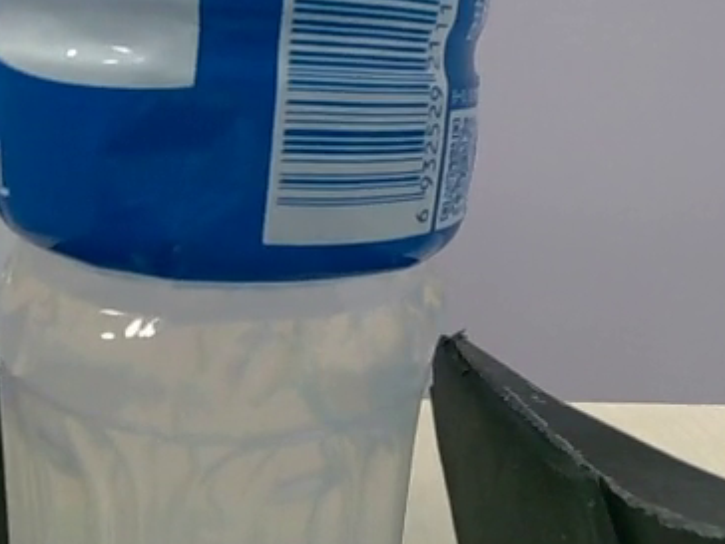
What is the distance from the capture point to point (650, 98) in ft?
1.268

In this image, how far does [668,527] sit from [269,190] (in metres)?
0.054

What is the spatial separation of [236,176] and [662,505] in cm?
5.6

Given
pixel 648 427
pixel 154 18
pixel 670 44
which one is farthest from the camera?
pixel 670 44

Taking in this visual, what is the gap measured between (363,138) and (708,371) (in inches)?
15.48

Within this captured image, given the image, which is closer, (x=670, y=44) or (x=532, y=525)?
(x=532, y=525)

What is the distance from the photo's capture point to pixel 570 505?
84 millimetres

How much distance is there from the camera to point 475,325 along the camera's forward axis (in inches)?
16.21

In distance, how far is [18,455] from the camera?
11.7cm

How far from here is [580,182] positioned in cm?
39.5

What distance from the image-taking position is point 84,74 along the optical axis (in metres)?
0.086

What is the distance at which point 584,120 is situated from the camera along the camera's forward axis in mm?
386

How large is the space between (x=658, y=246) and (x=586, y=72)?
0.320 ft

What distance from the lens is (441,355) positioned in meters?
0.150

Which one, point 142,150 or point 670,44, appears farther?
point 670,44

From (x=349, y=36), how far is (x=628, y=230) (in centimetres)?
34.4

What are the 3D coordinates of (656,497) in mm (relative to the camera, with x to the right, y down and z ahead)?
(28, 21, 77)

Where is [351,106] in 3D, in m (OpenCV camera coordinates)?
(-0.001, -0.020, 0.094)

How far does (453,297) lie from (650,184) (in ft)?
0.364

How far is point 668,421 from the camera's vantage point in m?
0.272

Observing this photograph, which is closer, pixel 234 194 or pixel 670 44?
pixel 234 194

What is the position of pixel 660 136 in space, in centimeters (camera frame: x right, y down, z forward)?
(14.3, -6.6, 39.3)

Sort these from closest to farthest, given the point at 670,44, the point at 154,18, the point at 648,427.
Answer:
the point at 154,18 → the point at 648,427 → the point at 670,44
